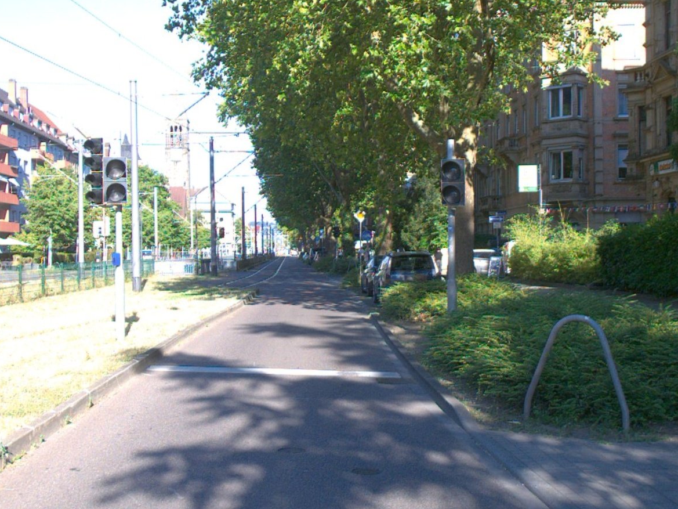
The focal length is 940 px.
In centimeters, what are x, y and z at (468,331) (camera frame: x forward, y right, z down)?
(1200, 165, 93)

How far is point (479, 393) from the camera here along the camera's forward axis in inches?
404

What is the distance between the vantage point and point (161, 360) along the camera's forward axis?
1255 centimetres

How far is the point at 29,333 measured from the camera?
52.8 feet

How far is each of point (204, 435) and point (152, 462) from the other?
1.08m

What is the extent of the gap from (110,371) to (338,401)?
2.63 m

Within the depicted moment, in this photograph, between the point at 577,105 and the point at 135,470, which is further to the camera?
the point at 577,105

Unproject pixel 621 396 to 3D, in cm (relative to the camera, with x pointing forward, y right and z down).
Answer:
(865, 258, 124)

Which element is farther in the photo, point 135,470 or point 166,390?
point 166,390

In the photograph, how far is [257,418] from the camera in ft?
28.3

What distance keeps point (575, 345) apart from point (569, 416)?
40.2 inches

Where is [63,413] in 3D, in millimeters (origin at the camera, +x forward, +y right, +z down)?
(8149, -2422, 1333)

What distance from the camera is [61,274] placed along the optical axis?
1307 inches

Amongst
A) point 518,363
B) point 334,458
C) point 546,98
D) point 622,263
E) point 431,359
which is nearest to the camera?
point 334,458

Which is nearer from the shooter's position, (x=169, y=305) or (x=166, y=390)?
(x=166, y=390)

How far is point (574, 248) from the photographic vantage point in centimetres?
3314

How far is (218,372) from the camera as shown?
37.6 feet

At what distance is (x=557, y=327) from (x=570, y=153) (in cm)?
5461

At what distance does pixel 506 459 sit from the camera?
710cm

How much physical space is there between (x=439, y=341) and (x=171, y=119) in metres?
24.4

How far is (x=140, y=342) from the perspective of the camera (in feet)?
43.1

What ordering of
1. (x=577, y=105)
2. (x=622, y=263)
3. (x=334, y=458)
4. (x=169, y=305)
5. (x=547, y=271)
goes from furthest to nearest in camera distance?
(x=577, y=105) > (x=547, y=271) > (x=622, y=263) > (x=169, y=305) > (x=334, y=458)

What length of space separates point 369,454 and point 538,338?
10.3 ft
